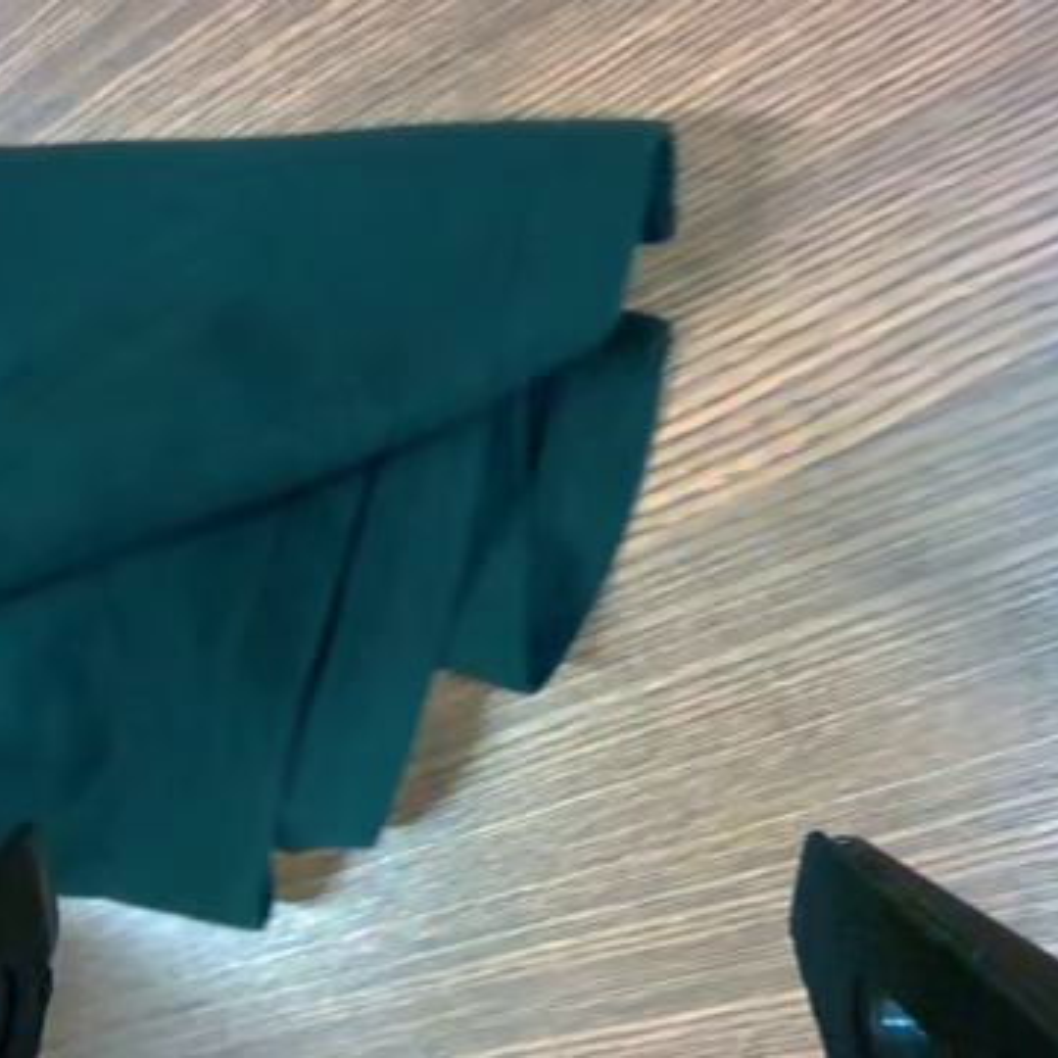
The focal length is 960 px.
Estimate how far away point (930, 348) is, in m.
0.175
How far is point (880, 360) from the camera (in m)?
0.177
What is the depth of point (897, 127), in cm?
17.3
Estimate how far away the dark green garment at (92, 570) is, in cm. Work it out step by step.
Actual span: about 16.8 cm
Edges: (84, 147), (99, 894)
Span in the image = sqrt((99 - 84)^2 + (894 - 147)^2) = 747 px
Depth = focal length * actual span / span in the image = 960 * 16.8 / 747 = 21.6 cm
